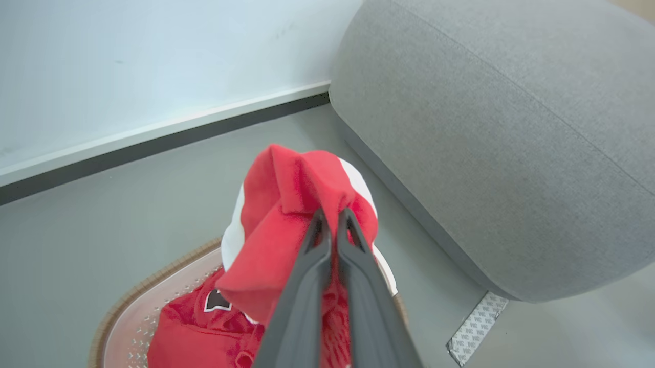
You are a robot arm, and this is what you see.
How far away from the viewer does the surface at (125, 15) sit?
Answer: The range from the camera to the surface at (125, 15) is 33.3 centimetres.
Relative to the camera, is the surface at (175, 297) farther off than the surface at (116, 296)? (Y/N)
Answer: N
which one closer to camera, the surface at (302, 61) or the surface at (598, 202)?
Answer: Of the surface at (302, 61) and the surface at (598, 202), the shallower in depth is the surface at (598, 202).
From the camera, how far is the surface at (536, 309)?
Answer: The camera is separated from the surface at (536, 309) by 49.3 centimetres.
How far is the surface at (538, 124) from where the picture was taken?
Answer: The depth of the surface at (538, 124) is 28.0 centimetres.
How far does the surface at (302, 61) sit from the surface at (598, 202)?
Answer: The real-world distance between the surface at (598, 202) and the surface at (302, 61) is approximately 57.0 centimetres.
